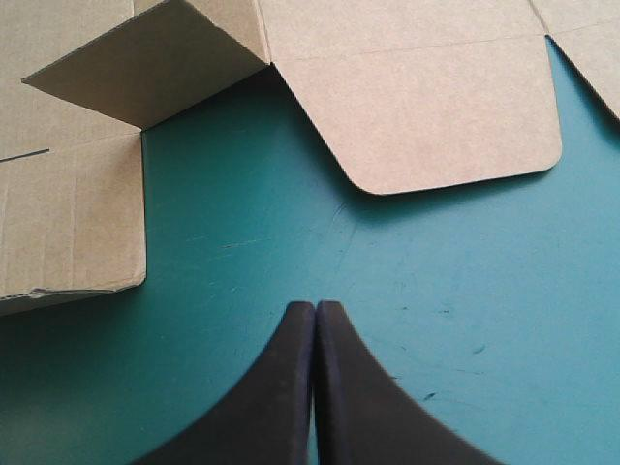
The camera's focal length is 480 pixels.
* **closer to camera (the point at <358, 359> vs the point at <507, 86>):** point at <358, 359>
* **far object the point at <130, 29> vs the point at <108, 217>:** point at <108, 217>
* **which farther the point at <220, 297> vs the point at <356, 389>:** point at <220, 297>
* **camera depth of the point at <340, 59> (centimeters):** 27
